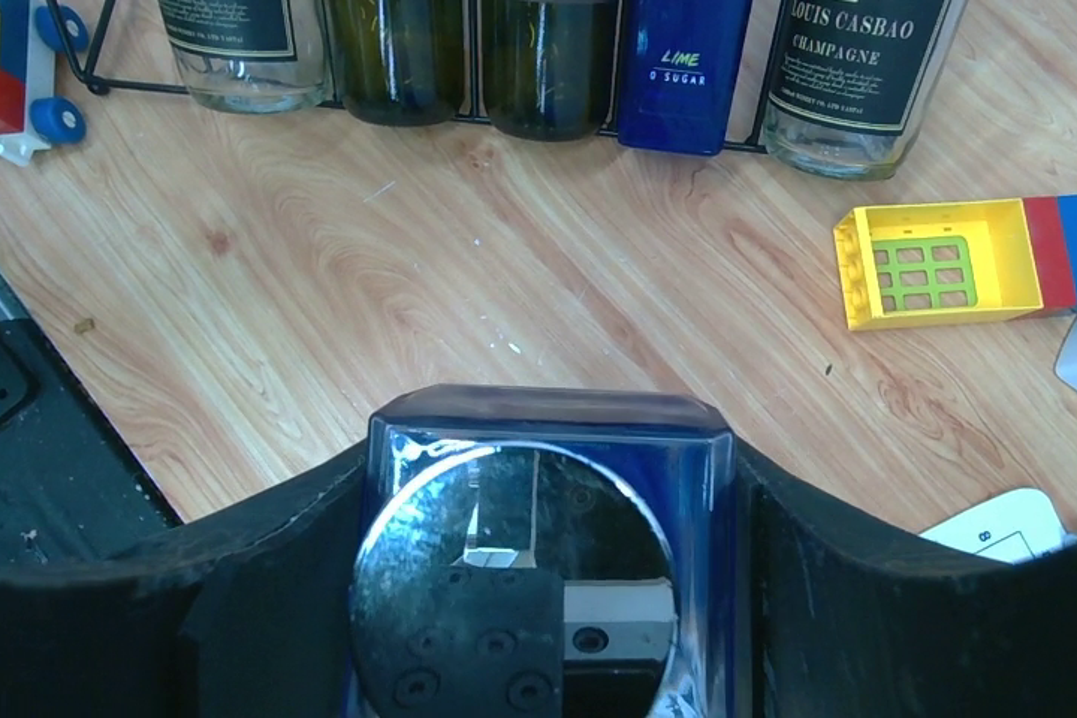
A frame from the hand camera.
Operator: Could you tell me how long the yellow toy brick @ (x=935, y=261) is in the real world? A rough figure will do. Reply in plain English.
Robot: That's around 11cm.
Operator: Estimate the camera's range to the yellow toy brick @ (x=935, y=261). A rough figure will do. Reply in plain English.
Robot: Roughly 38cm from the viewpoint.
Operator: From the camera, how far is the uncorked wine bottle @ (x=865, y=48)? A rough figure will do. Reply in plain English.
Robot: 30cm, roughly.
